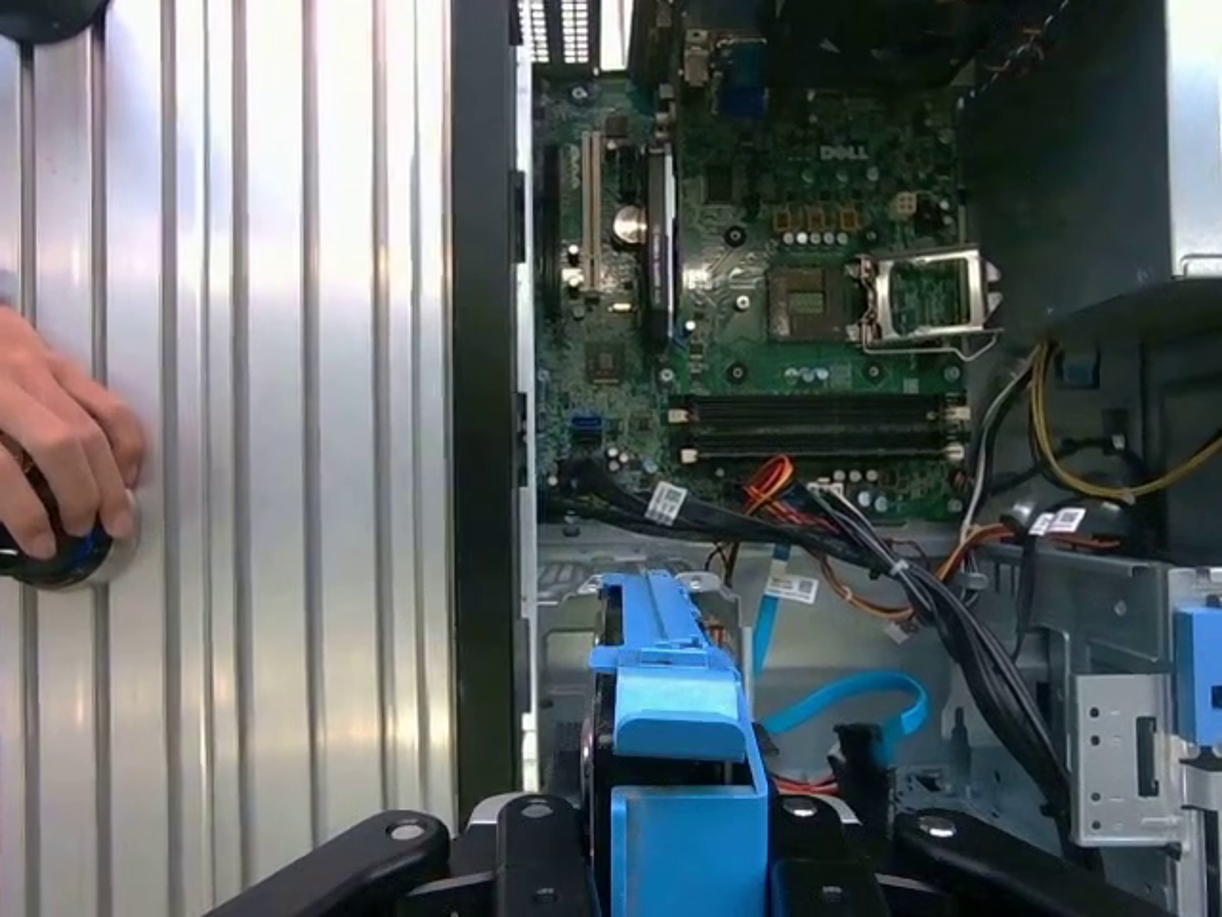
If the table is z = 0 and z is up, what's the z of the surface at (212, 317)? ~0.0 centimetres
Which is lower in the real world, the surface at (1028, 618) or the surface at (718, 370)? the surface at (718, 370)
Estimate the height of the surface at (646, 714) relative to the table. ~31.5 centimetres
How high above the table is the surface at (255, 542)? ~0.0 centimetres
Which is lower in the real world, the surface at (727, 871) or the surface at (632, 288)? the surface at (632, 288)
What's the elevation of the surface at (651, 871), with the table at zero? ~32.2 centimetres
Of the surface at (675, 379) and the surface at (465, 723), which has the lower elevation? the surface at (675, 379)
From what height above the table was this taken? ~42.5 centimetres
